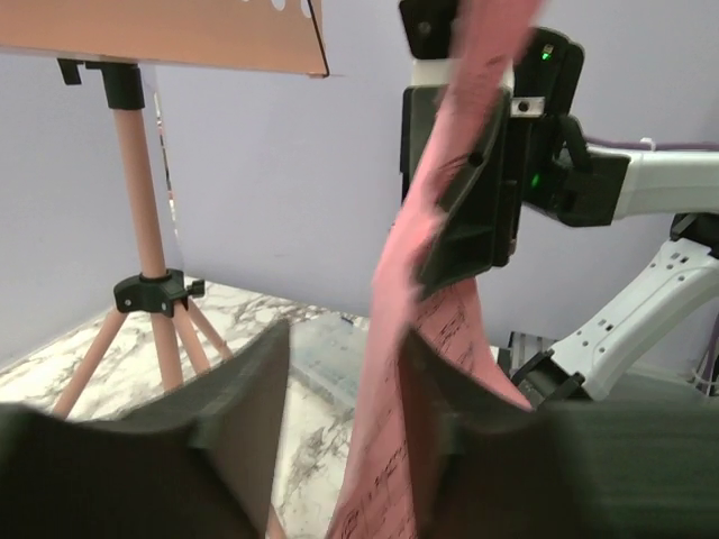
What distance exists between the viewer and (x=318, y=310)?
0.880 meters

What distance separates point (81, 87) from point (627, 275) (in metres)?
0.954

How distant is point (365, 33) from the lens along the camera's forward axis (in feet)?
2.291

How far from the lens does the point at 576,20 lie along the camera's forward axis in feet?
1.961

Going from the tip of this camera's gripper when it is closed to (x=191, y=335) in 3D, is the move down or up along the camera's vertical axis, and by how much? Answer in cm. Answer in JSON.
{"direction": "down", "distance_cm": 3.2}

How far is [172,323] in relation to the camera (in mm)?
386

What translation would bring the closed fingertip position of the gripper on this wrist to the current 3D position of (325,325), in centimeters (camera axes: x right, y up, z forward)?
(-5.9, -6.7, 60.9)

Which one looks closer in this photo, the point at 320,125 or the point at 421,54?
the point at 421,54

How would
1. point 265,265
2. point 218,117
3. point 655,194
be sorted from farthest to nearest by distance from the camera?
point 265,265 → point 218,117 → point 655,194

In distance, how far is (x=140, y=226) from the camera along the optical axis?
1.146 feet

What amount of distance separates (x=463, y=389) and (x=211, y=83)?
2.906ft

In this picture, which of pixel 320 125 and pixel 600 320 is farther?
pixel 320 125

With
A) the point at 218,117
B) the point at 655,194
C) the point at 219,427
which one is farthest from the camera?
the point at 218,117

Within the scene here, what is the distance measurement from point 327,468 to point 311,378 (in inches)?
5.68

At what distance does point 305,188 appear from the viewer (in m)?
0.841

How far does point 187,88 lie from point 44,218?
0.352 meters

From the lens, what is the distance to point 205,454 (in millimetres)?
64

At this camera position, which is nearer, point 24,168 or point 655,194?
point 655,194

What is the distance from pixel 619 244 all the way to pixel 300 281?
590 mm

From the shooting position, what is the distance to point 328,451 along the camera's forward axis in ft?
1.822

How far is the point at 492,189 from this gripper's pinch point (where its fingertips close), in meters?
0.136

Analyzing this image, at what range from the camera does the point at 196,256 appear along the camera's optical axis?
1004mm

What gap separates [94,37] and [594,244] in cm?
71.4

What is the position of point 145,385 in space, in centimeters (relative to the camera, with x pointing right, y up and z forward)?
(-32.4, -16.5, 65.0)

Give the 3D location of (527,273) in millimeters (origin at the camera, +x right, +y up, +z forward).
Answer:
(287, 3, 770)

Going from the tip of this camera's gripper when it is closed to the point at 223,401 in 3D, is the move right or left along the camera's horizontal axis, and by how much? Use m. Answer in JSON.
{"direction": "left", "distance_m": 0.019}

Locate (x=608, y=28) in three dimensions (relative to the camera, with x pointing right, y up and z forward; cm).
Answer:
(33.1, 33.3, 58.9)
